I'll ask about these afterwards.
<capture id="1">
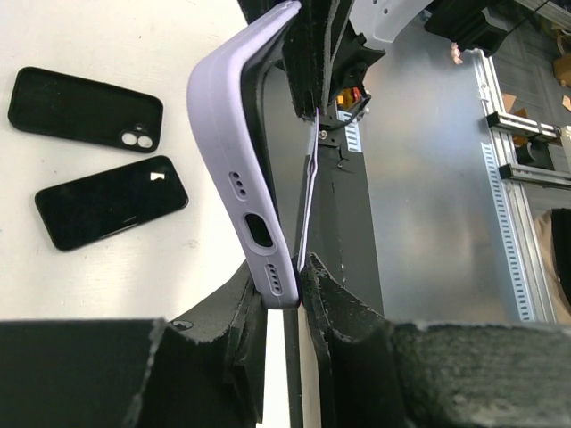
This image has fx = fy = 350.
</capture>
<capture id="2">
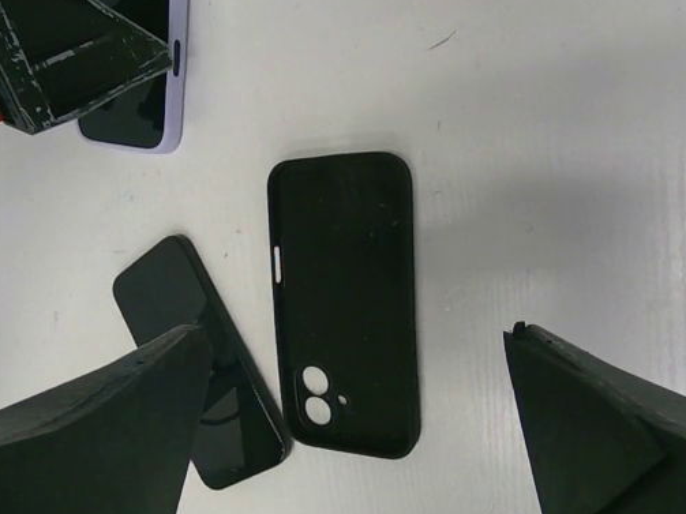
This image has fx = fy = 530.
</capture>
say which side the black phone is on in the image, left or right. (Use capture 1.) left
